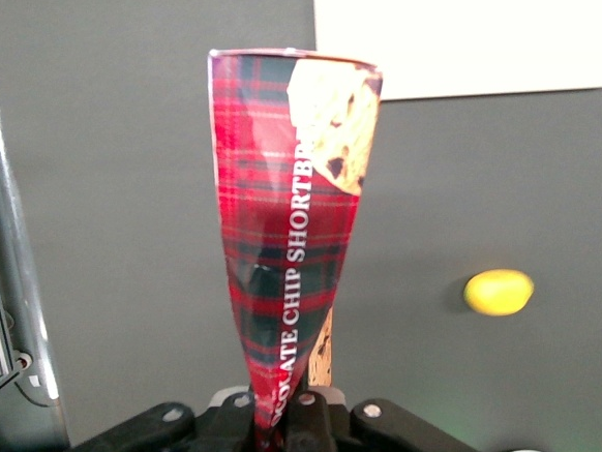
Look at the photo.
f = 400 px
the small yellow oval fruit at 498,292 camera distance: 49.8 cm.
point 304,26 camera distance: 47.4 cm.
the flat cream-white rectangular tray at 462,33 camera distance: 47.0 cm.
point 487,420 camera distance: 58.4 cm.
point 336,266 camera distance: 10.0 cm.
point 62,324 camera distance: 56.7 cm.
